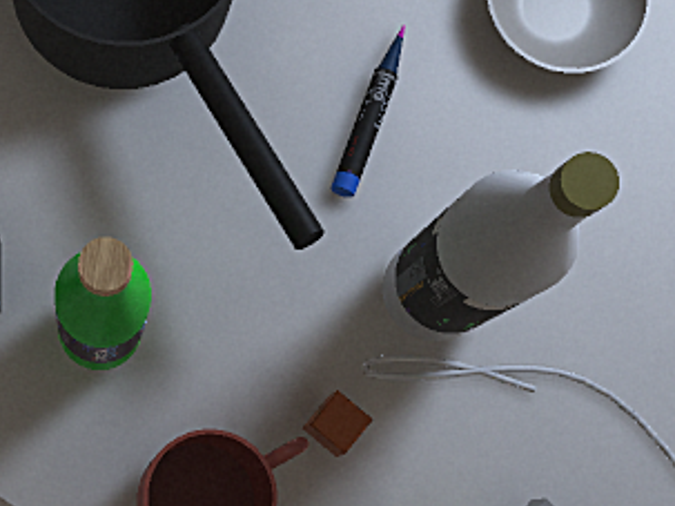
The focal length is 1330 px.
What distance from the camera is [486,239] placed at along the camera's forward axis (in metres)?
0.786

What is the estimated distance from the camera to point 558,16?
1.053 m

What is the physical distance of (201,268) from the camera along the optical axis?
3.168 ft

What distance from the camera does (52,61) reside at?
0.967 m

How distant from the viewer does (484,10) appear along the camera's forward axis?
1.048 metres

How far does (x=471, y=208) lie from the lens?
0.800m

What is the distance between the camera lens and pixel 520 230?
76.5 cm
